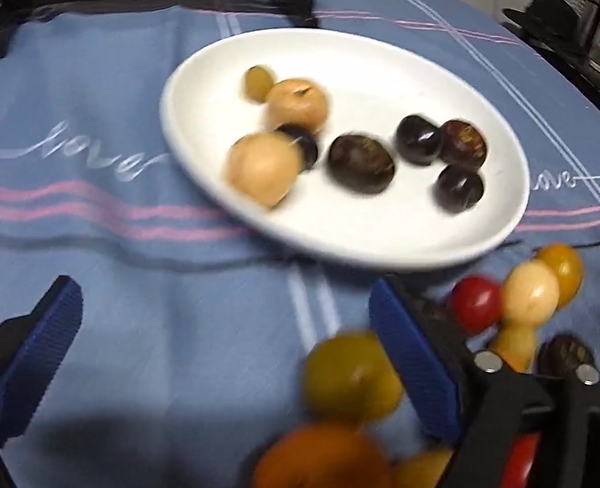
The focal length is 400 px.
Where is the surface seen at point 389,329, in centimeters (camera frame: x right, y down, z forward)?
(2.5, 2.4, 10.6)

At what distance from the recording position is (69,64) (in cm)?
26.6

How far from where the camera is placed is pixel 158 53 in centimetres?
30.2

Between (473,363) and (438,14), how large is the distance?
1.922 ft

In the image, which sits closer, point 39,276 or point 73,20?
point 39,276

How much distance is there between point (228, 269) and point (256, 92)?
14.7 centimetres

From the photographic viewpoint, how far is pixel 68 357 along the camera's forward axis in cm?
14.1

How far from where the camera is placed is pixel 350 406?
0.138 m

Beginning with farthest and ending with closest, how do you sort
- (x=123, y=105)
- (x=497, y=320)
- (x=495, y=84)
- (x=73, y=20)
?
(x=495, y=84)
(x=73, y=20)
(x=123, y=105)
(x=497, y=320)

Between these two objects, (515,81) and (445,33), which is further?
(445,33)

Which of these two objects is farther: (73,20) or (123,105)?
(73,20)

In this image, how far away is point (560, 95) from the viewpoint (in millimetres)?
429

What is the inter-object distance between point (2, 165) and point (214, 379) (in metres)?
0.180

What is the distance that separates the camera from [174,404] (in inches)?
5.72

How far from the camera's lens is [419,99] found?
12.63 inches

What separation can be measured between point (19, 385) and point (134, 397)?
0.082 metres

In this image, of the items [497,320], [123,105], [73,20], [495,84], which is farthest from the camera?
[495,84]

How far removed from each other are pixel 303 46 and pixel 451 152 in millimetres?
161

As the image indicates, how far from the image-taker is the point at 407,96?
1.057 ft

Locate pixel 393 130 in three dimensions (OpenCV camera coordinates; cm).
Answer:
(7.4, -8.3, 29.0)

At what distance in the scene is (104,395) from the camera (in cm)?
13.7

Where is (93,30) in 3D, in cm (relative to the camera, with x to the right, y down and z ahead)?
(-20.5, -21.2, 31.8)

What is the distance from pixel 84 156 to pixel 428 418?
21.1cm
